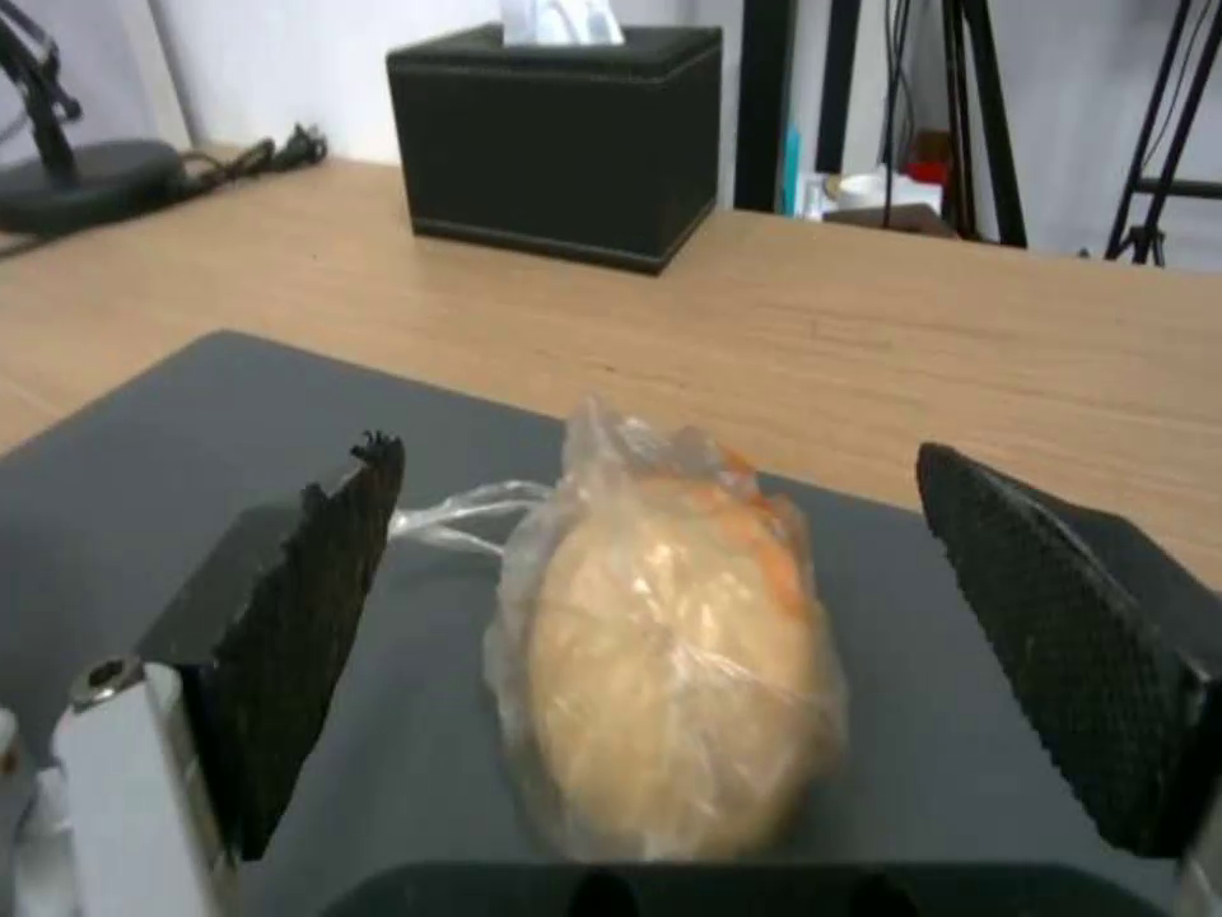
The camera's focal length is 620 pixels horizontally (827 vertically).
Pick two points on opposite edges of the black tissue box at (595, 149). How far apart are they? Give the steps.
Real size ~ 22.8 cm
Edges: (398, 146), (718, 151)
Size in the image = sqrt((718 - 398)**2 + (151 - 146)**2) = 320 px
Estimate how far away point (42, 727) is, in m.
0.184
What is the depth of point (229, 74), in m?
0.664
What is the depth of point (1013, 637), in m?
0.097
